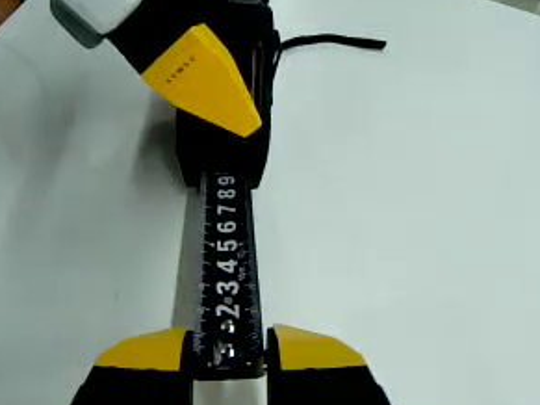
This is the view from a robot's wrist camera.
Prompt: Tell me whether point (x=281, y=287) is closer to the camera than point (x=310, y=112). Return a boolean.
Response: True

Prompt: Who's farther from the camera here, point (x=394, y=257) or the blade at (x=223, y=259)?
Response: Point (x=394, y=257), by depth.

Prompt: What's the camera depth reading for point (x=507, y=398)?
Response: Depth: 5.6 inches.

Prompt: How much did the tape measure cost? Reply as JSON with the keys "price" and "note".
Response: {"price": null, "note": "The photo doesn't show what the tape measure cost."}

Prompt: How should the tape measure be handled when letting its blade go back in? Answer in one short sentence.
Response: Let the blade slide back slowly, keeping fingers clear of its edges.

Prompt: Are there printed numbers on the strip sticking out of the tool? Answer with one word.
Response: Yes

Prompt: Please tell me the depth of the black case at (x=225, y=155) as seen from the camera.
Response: I'd say 6.9 inches.

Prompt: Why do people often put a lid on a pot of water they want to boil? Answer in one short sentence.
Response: A lid keeps the heat in, so the water boils sooner.

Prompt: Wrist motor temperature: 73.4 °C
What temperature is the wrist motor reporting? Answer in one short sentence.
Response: The wrist motor is reporting 73.4 °C.

